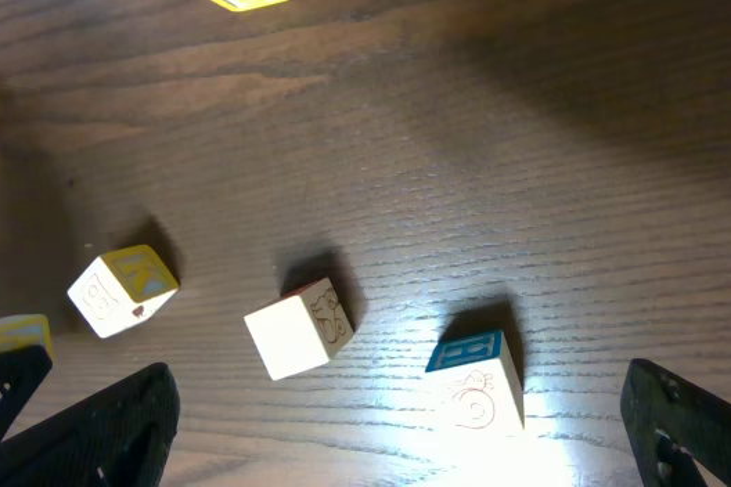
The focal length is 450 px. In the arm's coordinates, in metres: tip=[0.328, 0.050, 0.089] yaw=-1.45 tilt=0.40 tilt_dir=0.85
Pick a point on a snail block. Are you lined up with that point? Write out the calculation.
Snail block: at (470, 370)
Where the gripper would land: (457, 287)
Offset right in the picture ~ 0.009 m
Offset up in the picture ~ -0.023 m
Picture right, in the arm's axes = (cos(yaw), sin(yaw)) = (cos(-1.45), sin(-1.45)) = (0.121, -0.993)
Picture up, in the arm's axes = (-sin(yaw), cos(yaw)) = (0.993, 0.121)
Move = offset right * picture right + offset up * picture up = 0.009 * (0.121, -0.993) + (-0.023) * (0.993, 0.121) = (-0.022, -0.012) m
New position = tip + move = (0.328, 0.050) + (-0.022, -0.012) = (0.306, 0.038) m
Distance to move = sqrt((-0.022)**2 + (-0.012)**2) = 0.025 m
Lined up (within 0.02 m)? 0.025 >= 0.02, so no
